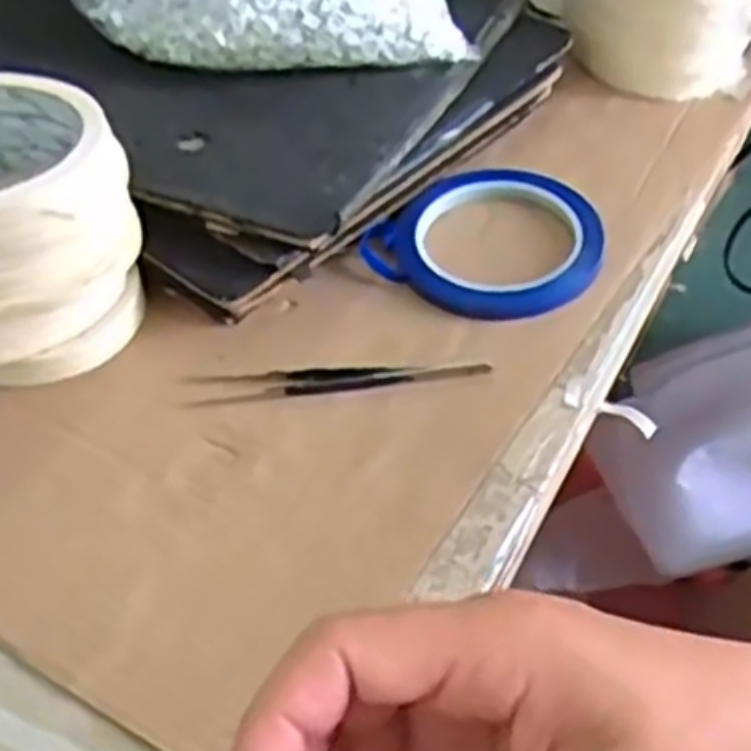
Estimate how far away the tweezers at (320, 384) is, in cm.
46.7
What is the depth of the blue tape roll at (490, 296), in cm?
52.5
